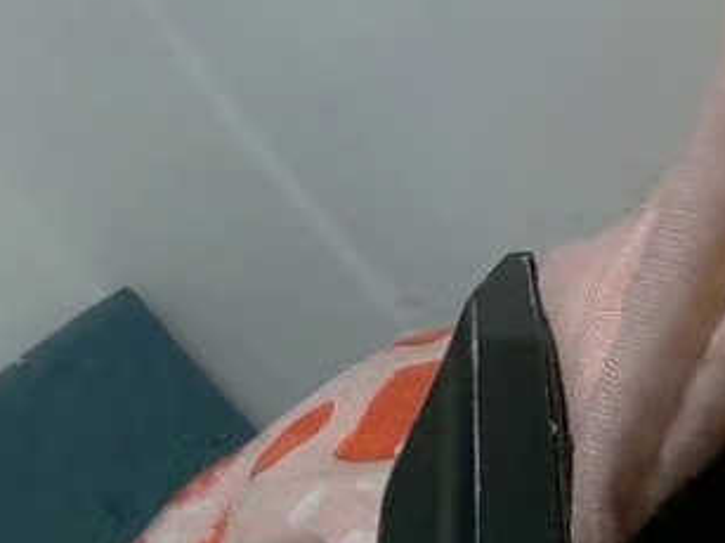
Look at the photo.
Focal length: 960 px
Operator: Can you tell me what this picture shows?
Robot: A dark, tapered gripper finger is close to pale pink fabric and something white with orange patches, with a dark teal object and a plain greyish surface behind them.
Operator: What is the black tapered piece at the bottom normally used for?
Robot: Gripping and picking things up
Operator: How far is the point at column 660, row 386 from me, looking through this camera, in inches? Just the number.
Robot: 2.6
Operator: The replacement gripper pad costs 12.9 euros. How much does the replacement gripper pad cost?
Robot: The replacement gripper pad costs 12.9 euros.
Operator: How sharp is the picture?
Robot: Rather soft and blurry
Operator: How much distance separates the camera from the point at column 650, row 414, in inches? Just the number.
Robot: 2.6
